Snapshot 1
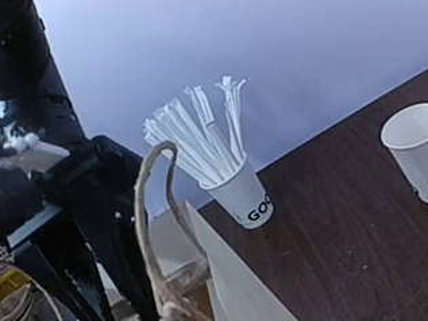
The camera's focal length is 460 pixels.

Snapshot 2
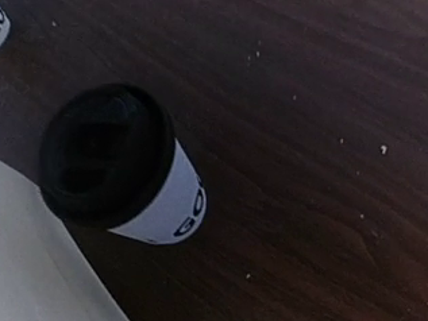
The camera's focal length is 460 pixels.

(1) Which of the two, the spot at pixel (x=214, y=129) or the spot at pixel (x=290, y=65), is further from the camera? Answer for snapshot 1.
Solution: spot at pixel (x=290, y=65)
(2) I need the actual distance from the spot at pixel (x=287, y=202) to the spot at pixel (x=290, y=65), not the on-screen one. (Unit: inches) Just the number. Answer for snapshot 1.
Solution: 11.0
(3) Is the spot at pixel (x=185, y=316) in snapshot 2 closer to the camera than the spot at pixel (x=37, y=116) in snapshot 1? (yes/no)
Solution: no
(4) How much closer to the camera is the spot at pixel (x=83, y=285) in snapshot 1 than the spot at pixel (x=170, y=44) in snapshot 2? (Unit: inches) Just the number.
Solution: 6.0
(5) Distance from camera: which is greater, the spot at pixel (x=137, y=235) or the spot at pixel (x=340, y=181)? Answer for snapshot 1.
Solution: spot at pixel (x=340, y=181)
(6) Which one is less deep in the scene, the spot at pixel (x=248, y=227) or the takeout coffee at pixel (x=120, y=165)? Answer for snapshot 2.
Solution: takeout coffee at pixel (x=120, y=165)
